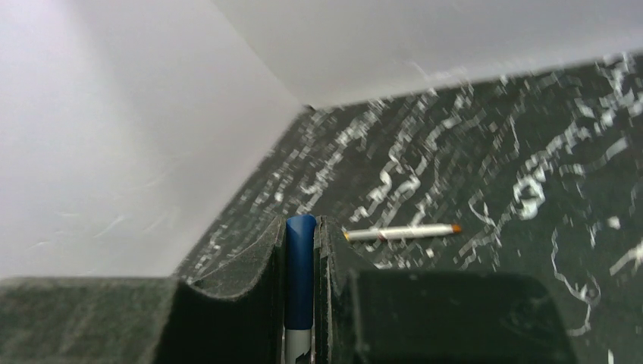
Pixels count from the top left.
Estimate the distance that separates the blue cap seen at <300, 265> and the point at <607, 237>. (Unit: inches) 9.3 in
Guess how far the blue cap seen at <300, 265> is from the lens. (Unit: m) 0.109 m
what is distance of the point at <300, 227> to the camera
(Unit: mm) 124 mm
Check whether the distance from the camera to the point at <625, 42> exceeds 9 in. yes
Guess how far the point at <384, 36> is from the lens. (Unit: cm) 50.7 cm
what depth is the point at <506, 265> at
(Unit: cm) 25.6 cm
